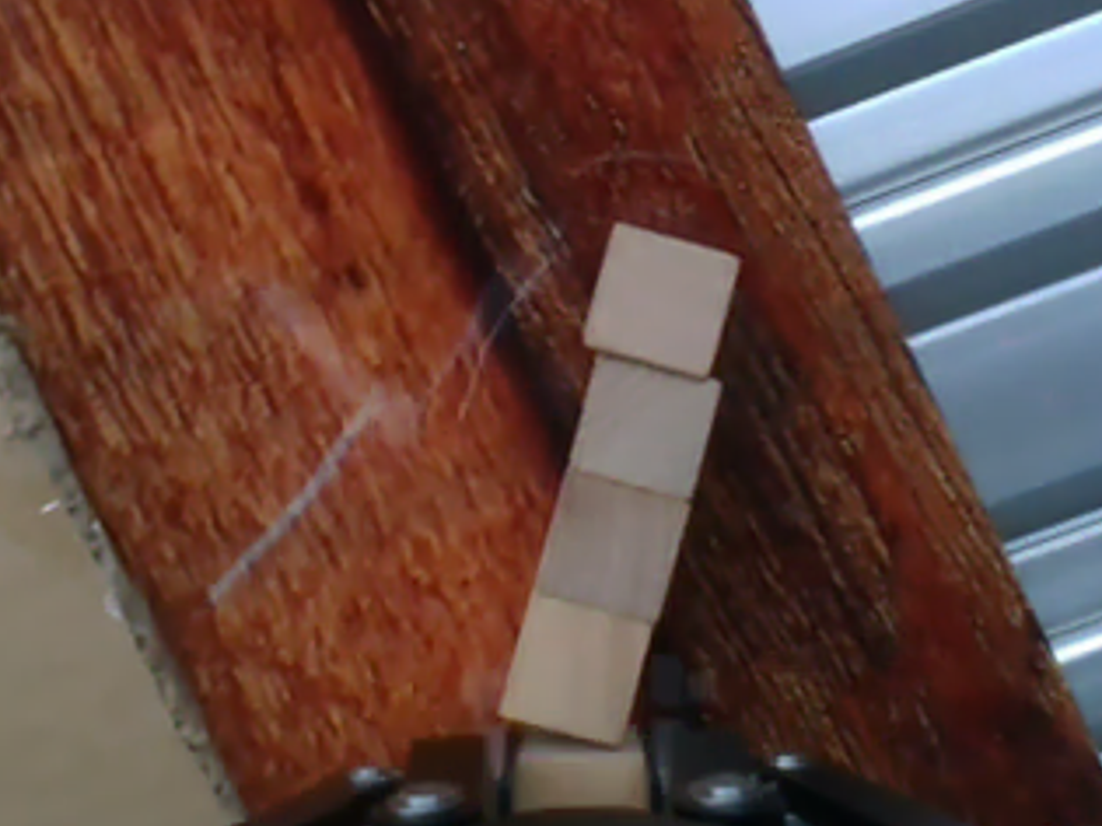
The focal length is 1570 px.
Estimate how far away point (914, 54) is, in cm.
26.1
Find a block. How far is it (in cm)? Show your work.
Pixel: (669, 278)
Edges: (596, 283), (721, 317)
Apparent size = √((721 − 596)² + (317 − 283)²) = 130 px
Physical size ≈ 2.0 cm
Distance = focal length × physical size ÷ apparent size = 1570 × 2.0 ÷ 130 = 24.2 cm
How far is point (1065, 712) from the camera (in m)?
0.26
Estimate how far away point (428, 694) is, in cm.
26.3
